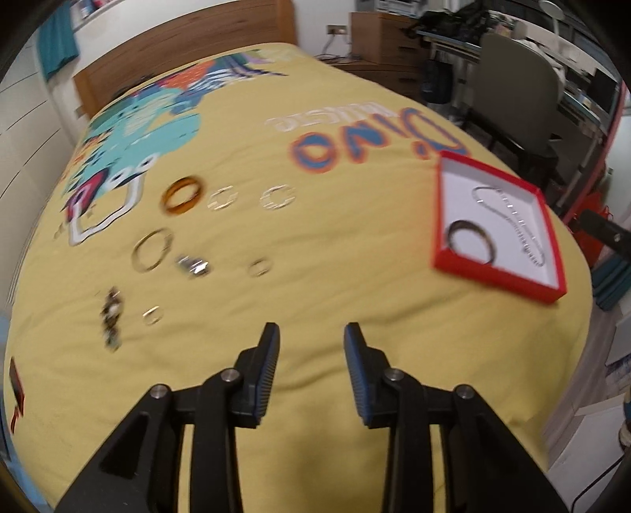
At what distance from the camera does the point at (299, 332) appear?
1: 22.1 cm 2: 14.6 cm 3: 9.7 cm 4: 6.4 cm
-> 1
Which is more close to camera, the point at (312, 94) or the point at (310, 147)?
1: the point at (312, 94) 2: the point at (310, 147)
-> 2
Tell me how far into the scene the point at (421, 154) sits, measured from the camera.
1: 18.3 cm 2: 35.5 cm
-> 2
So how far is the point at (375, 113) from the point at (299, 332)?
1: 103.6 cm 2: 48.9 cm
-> 2
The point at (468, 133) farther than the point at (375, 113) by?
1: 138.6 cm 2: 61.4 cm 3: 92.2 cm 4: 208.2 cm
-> 3
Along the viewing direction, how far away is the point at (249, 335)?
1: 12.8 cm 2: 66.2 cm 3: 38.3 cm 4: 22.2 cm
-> 4
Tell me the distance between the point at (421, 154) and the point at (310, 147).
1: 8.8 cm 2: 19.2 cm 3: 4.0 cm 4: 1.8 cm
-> 2
